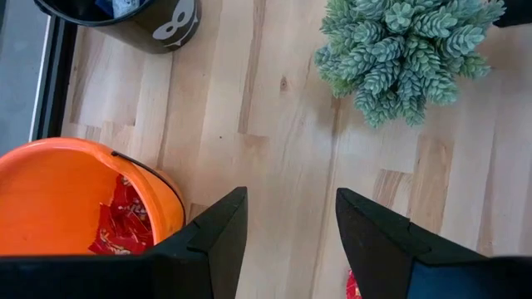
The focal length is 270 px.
jaw tip to the orange basket at (x=76, y=191) distance (inches) ... 11
